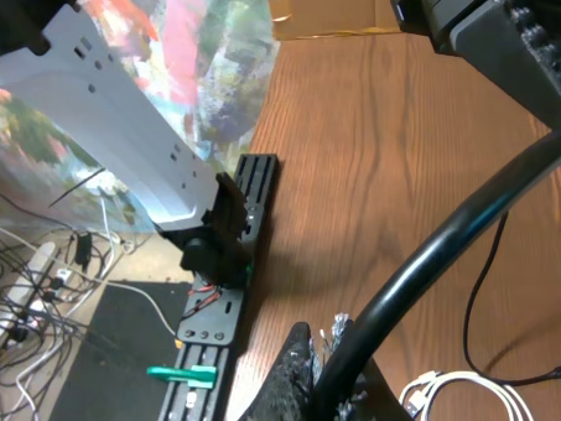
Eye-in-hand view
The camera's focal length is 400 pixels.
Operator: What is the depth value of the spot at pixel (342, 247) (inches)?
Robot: 20.9 inches.
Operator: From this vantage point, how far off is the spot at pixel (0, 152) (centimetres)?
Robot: 142.9 centimetres.
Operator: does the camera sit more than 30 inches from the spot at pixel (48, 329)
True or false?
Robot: True.
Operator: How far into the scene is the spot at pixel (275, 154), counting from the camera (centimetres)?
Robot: 63.8 centimetres.
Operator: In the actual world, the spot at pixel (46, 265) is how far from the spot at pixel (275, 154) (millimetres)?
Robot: 1468 millimetres.
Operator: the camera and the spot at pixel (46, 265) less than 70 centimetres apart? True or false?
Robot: False.
